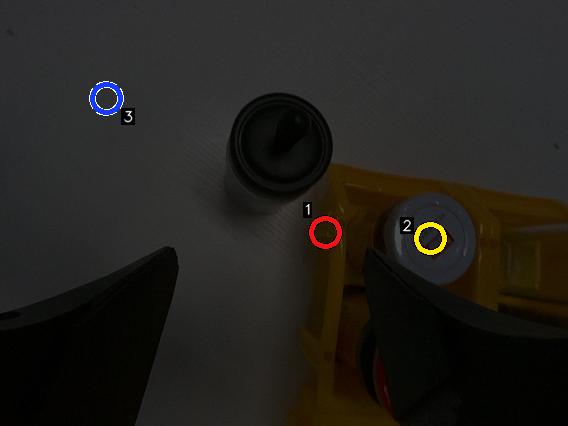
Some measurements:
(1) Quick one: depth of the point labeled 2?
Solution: 22.8 centimeters.
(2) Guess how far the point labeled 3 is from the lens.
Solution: 29.0 centimeters.
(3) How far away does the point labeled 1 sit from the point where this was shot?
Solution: 24.8 centimeters.
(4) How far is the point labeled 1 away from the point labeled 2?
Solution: 7.0 centimeters.
